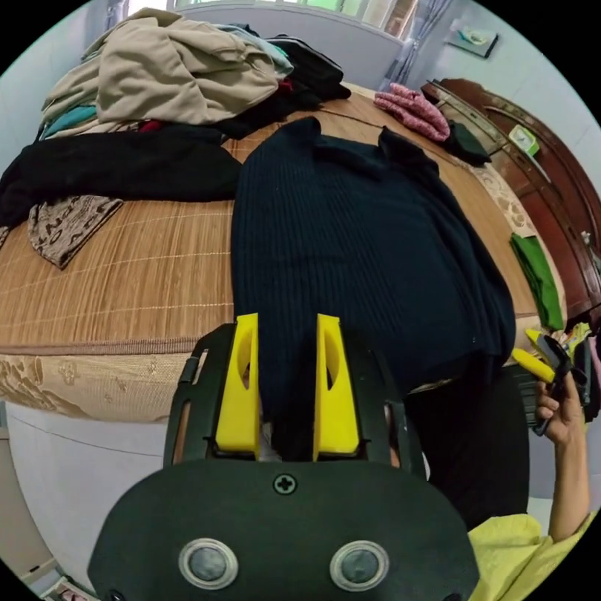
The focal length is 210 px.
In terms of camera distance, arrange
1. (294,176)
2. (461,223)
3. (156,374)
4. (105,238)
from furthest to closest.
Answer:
(461,223) > (294,176) > (105,238) > (156,374)

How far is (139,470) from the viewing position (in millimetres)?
500

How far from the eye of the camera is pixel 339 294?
11.63 inches

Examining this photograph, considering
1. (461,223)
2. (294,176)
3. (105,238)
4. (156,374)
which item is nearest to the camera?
(156,374)

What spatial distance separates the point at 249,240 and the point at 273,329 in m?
0.136

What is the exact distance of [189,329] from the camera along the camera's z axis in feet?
0.771

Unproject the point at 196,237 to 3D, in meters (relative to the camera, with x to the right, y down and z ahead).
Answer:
(-0.158, -0.102, 0.294)

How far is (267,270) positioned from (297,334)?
97mm

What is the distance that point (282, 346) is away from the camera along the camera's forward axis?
24.8cm

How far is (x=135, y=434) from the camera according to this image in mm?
568

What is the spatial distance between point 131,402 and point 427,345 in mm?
458

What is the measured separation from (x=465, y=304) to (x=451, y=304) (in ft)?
0.170

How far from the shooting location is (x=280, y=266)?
291mm

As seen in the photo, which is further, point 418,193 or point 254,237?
point 418,193

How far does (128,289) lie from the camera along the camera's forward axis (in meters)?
0.232

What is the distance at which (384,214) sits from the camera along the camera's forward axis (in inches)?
16.22

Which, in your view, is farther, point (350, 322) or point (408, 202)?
point (408, 202)

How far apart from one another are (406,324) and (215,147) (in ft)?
1.607

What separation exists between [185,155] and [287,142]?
222 mm

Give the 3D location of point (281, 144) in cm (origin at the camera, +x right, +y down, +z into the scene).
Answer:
(-3.5, -34.4, 39.0)

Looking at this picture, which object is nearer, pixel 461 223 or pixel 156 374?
pixel 156 374

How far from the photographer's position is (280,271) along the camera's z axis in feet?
0.945

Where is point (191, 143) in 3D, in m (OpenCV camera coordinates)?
(-0.210, -0.323, 0.319)
